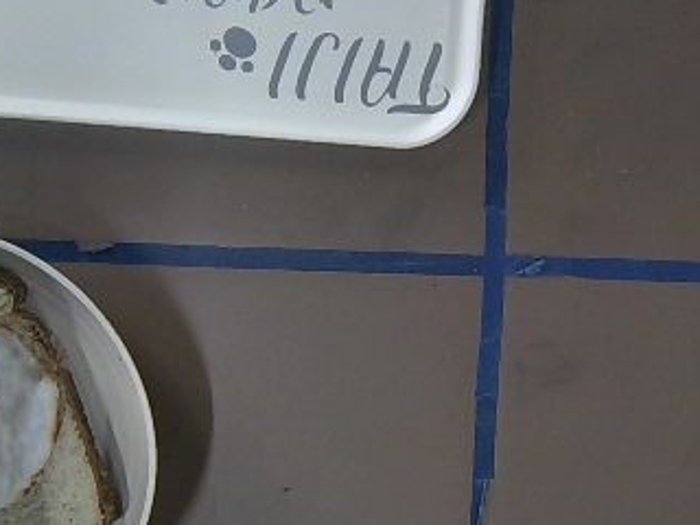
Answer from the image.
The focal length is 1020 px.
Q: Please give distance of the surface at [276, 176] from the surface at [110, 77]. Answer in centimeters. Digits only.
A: 8.3
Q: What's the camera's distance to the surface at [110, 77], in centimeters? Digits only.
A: 46.8
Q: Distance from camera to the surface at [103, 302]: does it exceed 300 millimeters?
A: yes
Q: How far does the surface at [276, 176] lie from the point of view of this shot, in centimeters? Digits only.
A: 46.8
